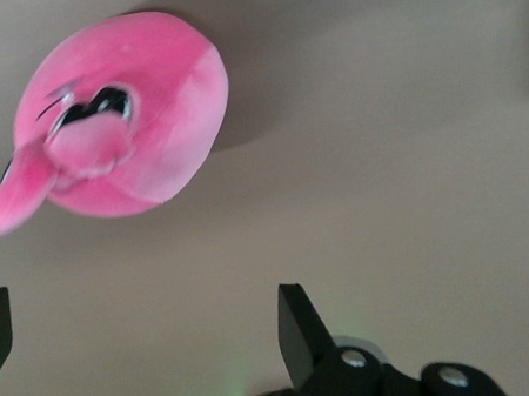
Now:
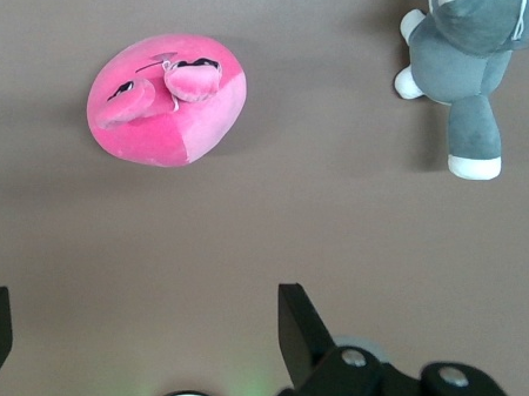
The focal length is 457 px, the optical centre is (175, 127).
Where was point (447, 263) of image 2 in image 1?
out of view
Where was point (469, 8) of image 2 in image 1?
out of view
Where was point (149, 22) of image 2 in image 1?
[73, 5]
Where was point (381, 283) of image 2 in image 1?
[507, 251]
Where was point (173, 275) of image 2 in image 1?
[222, 287]
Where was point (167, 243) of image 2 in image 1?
[202, 257]
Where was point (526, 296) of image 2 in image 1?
out of view
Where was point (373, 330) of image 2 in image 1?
[506, 305]
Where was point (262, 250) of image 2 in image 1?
[325, 243]
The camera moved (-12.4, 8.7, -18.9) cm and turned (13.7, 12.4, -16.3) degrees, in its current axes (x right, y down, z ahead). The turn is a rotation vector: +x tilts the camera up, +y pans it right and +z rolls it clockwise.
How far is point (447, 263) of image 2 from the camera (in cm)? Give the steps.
In image 1: out of view, so can't triangulate
Depth ~ 64.0 cm
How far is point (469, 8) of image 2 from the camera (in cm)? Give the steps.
In image 1: out of view, so can't triangulate
Depth ~ 42.8 cm
